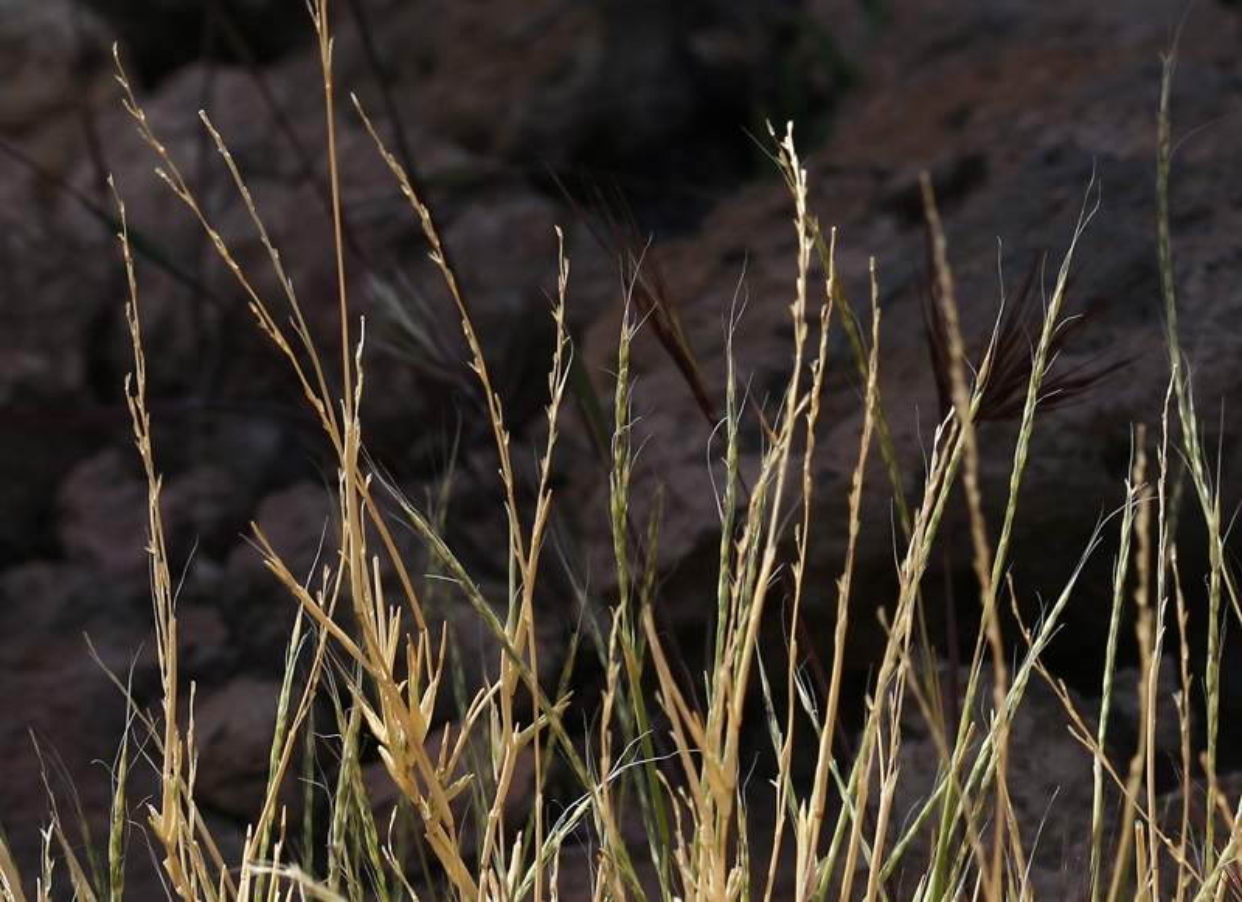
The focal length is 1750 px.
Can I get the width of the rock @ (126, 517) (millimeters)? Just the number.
70

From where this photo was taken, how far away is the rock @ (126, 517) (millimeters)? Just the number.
702

